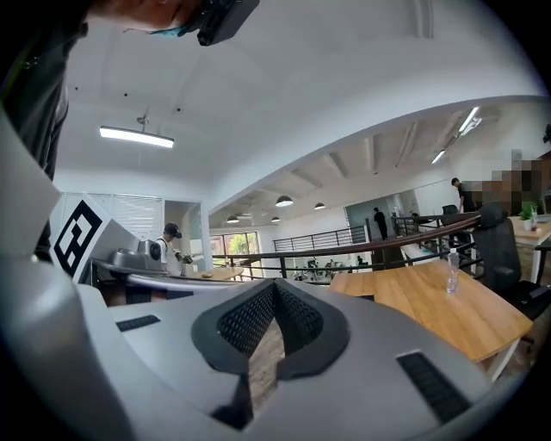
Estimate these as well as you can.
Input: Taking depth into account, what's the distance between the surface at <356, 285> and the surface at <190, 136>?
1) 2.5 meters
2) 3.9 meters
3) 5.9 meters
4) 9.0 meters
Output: 2
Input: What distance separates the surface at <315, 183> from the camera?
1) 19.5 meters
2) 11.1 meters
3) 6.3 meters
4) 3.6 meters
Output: 3
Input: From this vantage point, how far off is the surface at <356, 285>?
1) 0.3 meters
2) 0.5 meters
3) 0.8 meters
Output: 3
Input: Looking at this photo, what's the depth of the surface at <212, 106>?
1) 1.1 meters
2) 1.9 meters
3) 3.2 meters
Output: 2
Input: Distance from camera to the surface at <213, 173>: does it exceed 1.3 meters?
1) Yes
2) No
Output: 1
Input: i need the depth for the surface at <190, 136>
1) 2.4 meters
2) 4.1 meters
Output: 1
